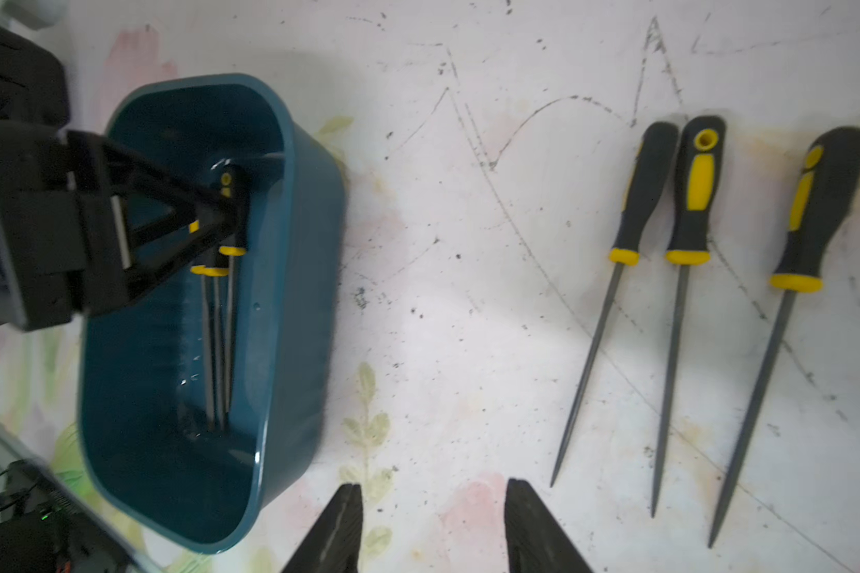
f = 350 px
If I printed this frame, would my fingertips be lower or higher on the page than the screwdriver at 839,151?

lower

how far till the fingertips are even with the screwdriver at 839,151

0.086 meters

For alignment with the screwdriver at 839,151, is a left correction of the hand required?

no

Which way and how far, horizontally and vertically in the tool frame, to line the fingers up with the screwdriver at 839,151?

0.161 meters right; 0.077 meters up

